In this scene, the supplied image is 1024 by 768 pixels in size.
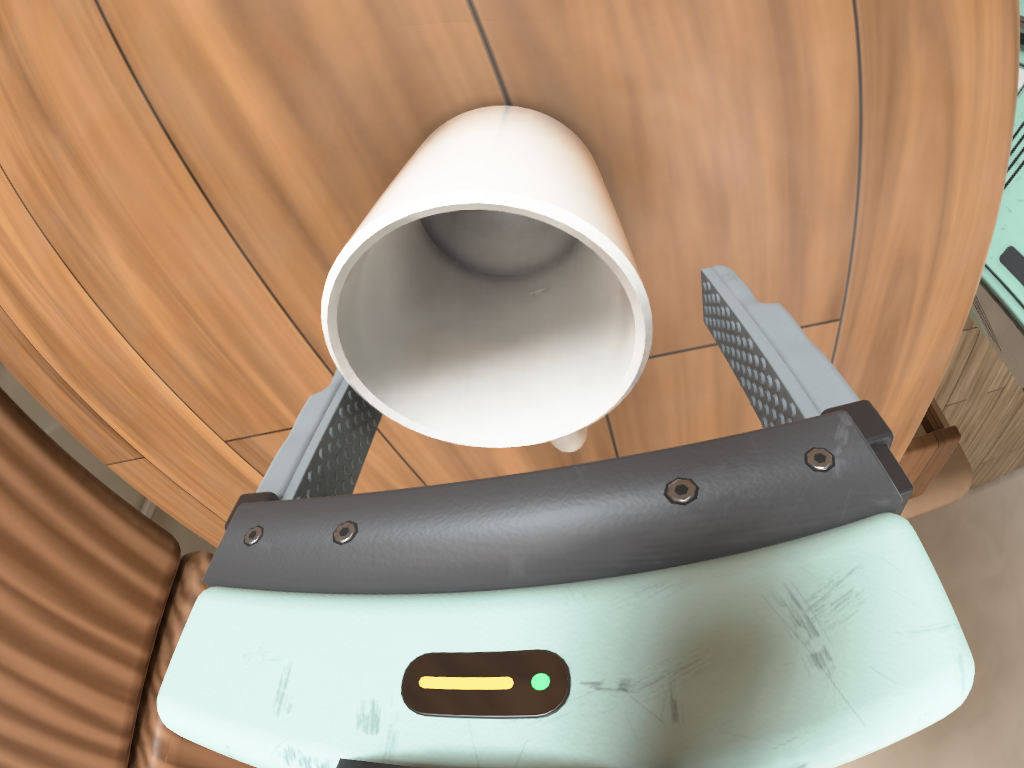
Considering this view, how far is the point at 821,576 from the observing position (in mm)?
40

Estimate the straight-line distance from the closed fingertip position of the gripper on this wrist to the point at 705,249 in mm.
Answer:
90

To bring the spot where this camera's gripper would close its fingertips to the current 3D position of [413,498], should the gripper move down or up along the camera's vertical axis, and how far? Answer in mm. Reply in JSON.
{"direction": "down", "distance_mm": 37}

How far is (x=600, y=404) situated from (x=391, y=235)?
0.280ft

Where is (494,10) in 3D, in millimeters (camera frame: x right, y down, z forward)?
(-6, -124, 118)

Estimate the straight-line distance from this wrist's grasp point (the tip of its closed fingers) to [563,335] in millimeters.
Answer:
10

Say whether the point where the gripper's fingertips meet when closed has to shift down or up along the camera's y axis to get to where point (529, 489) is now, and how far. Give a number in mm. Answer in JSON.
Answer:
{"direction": "down", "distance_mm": 34}

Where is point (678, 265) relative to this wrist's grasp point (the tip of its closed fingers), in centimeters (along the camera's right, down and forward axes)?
(6.5, -3.3, 3.8)

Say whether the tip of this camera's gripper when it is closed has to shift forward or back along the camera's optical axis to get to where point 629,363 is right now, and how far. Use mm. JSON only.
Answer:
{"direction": "back", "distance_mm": 40}

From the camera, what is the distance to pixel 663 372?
9.35 inches

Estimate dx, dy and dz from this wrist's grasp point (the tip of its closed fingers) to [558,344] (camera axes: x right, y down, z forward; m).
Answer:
(0.007, 0.006, 0.002)

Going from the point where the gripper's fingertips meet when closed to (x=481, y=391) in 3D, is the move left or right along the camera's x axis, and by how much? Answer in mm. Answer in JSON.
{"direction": "left", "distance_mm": 18}

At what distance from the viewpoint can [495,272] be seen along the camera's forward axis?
191 millimetres

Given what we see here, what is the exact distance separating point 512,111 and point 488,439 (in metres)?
0.106

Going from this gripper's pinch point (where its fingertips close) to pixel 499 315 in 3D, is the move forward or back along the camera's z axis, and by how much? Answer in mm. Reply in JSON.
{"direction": "forward", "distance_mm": 22}

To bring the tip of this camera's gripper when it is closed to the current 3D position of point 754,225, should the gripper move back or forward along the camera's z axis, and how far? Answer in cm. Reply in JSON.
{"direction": "forward", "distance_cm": 2.0}

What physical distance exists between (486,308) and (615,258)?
93mm

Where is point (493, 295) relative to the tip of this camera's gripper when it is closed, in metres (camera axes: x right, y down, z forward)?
(-0.016, -0.016, 0.031)

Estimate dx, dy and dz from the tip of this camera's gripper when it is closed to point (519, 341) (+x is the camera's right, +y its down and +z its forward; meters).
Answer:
(-0.006, 0.004, 0.011)

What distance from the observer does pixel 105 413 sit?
0.979 ft
